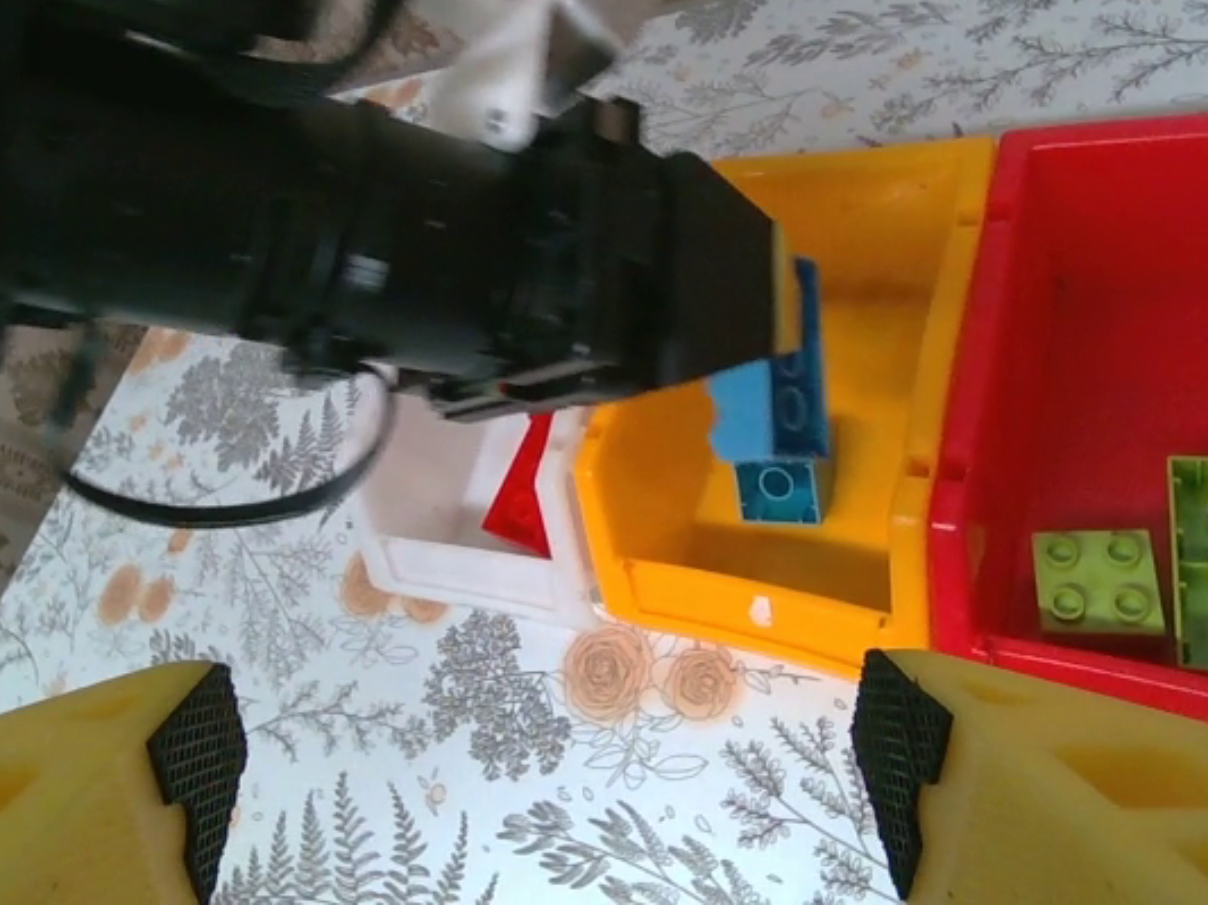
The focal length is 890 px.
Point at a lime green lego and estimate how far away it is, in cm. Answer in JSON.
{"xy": [1098, 581], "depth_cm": 26.4}
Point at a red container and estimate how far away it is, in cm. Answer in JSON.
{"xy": [1107, 348], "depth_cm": 31.3}
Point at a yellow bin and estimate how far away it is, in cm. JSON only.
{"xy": [889, 218], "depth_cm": 33.5}
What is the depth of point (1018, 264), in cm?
27.6
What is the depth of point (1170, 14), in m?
0.37
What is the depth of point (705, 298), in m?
0.21
